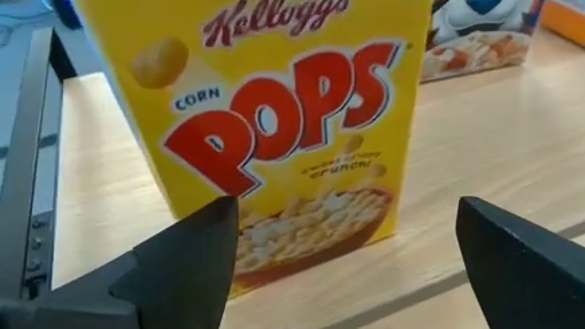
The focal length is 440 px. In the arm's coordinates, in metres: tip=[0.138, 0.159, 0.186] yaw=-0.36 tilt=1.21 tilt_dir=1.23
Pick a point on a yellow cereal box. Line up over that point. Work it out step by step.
Yellow cereal box: at (252, 2)
Where the gripper would land: (351, 322)
Error right in the picture ≈ -0.019 m
Error up in the picture ≈ 0.012 m
Picture right, in the arm's axes = (cos(yaw), sin(yaw)) = (cos(-0.36), sin(-0.36)) = (0.936, -0.352)
Picture up, in the arm's axes = (-sin(yaw), cos(yaw)) = (0.352, 0.936)
Move = error right · picture right + error up · picture up = -0.019 · (0.936, -0.352) + 0.012 · (0.352, 0.936) = (-0.014, 0.018) m
New position = tip + move = (0.138, 0.159) + (-0.014, 0.018) = (0.124, 0.177) m
Length of the move = √((-0.014)² + 0.018²) = 0.023 m
Lined up already (within 0.02 m)? 0.023 ≥ 0.02, so no
